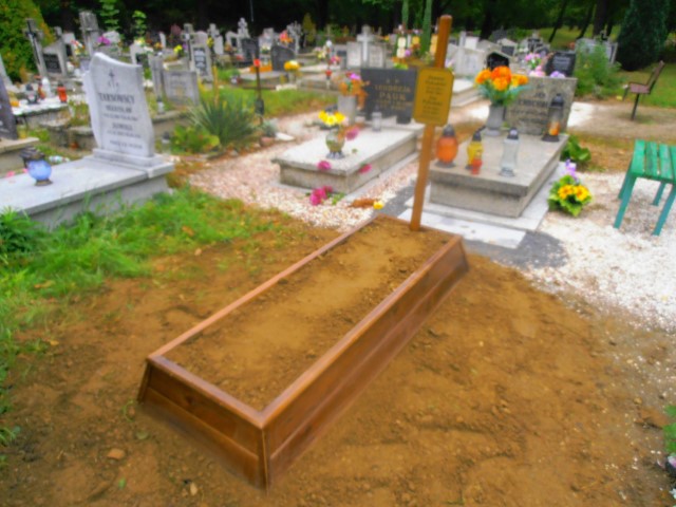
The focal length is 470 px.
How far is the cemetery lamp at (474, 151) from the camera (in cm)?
384.3
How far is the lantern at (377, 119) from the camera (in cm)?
552.6
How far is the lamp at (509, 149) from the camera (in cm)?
381.2
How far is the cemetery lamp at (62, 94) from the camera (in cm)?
712.8
